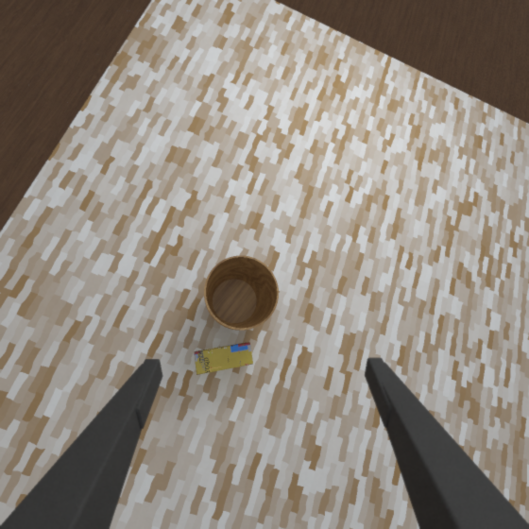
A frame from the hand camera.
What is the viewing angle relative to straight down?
approx. 18°
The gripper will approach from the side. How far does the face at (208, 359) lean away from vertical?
approx. 90°
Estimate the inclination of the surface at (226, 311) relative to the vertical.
approx. 90°
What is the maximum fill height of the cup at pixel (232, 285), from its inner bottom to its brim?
approx. 8.4 cm
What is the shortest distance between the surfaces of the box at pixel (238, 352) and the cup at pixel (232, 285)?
approx. 1.8 cm
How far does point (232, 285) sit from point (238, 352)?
approx. 10.3 cm
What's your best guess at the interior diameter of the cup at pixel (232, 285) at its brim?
approx. 8.5 cm
